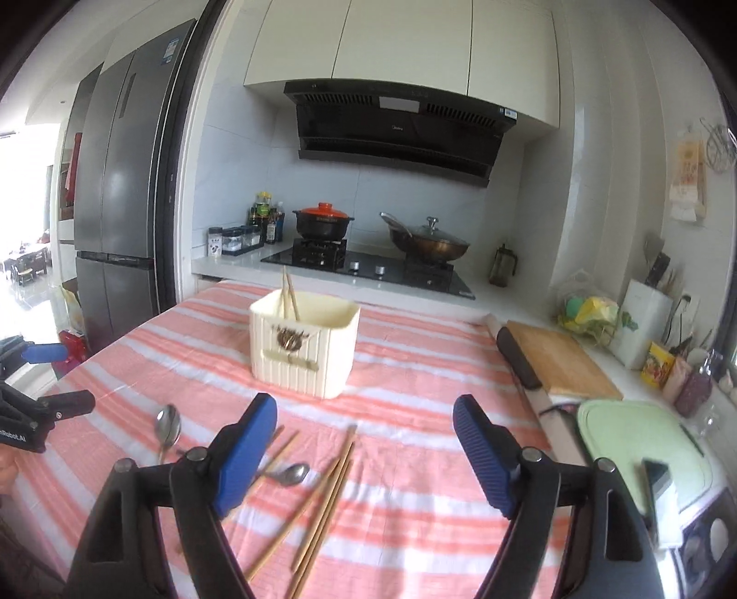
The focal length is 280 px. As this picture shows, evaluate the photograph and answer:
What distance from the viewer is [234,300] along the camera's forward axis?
2.411 feet

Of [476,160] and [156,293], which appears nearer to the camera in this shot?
[156,293]

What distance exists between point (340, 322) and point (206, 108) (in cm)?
89.4

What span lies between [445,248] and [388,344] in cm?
49.3

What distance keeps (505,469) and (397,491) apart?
11.00 inches

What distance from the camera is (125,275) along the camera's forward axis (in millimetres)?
886

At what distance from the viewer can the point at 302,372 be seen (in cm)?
42.5

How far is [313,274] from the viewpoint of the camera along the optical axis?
873 millimetres

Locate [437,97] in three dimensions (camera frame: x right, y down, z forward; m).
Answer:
(0.262, -0.786, 0.756)

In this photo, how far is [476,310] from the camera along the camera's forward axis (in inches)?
31.88

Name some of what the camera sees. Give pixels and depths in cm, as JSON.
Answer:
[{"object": "holder", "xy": [303, 341], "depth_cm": 40.3}]

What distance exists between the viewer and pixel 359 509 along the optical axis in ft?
0.868

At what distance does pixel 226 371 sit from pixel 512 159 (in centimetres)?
145.9

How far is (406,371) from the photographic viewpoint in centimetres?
53.8

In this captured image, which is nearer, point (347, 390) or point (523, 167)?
point (347, 390)

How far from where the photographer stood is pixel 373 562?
203 mm

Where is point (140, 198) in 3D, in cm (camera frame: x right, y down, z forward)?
(-85.3, -45.8, 75.3)

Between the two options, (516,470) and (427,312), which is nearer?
(516,470)
